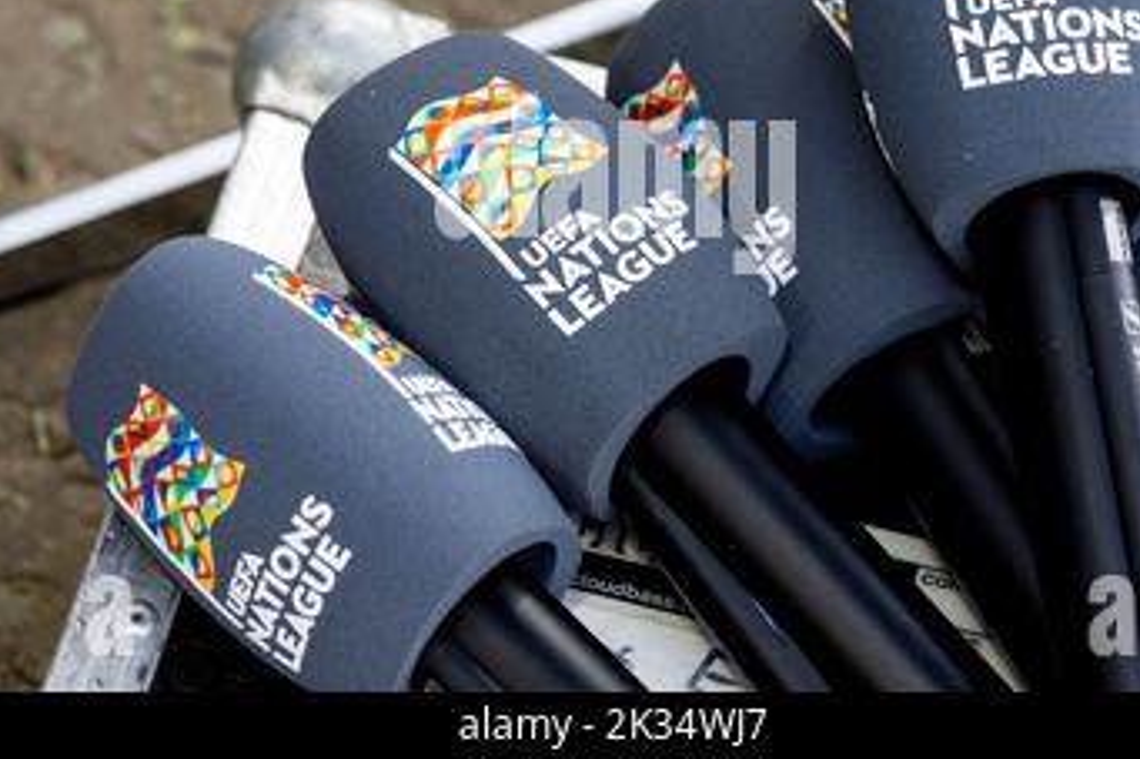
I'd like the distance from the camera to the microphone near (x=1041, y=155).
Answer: Somewhere near 88.6 cm.
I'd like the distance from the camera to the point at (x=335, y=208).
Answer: Somewhere near 93.5 cm.
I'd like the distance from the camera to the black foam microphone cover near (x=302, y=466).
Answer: Somewhere near 87.7 cm.
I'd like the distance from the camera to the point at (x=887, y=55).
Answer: Somewhere near 91.5 cm.
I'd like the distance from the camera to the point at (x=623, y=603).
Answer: Somewhere near 95.3 cm.
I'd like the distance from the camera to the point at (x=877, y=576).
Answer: Somewhere near 87.8 cm.
